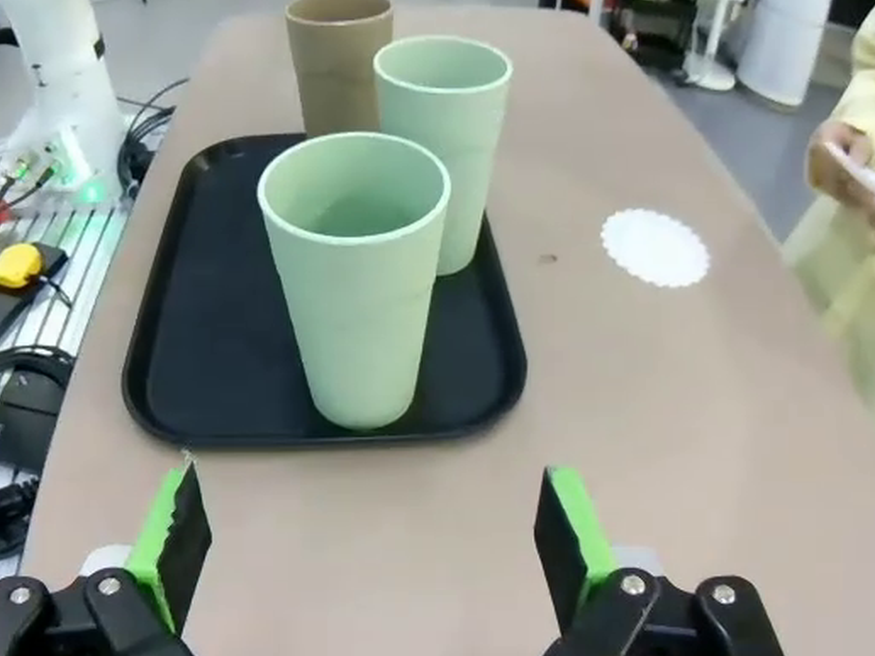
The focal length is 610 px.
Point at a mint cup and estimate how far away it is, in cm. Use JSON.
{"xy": [351, 202], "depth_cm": 32.2}
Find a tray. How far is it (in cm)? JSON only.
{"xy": [212, 377], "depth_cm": 39.6}
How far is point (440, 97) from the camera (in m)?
0.334
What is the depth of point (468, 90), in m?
0.331
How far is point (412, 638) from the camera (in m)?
0.283
